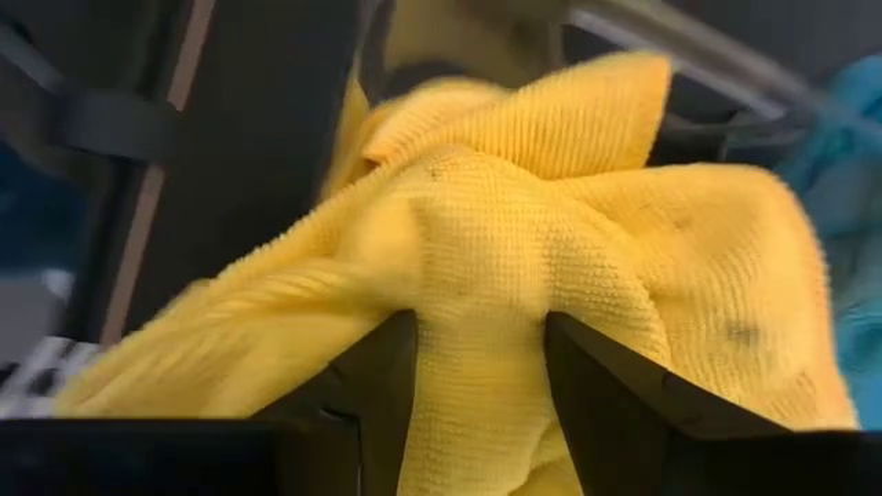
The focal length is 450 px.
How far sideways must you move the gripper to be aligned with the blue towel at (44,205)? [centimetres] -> It comes to 17.2 centimetres to the left.
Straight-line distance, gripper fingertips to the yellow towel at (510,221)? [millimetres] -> It measures 27 millimetres.
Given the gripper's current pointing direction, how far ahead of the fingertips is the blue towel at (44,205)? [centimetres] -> Roughly 7.7 centimetres ahead of the tips.
